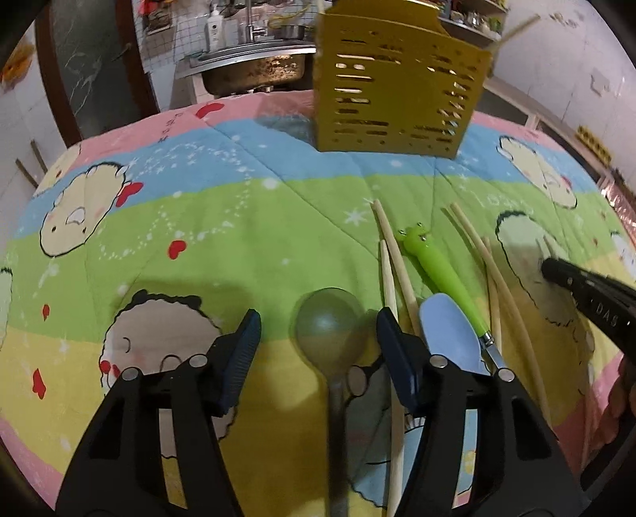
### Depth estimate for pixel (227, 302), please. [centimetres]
12.7 cm.

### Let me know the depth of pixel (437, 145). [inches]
8.3 in.

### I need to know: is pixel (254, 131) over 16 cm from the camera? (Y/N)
Y.

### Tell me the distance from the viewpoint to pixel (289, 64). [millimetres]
772 mm.

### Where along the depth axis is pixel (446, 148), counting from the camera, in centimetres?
21.7 cm.

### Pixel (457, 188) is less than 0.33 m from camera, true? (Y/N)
Y.

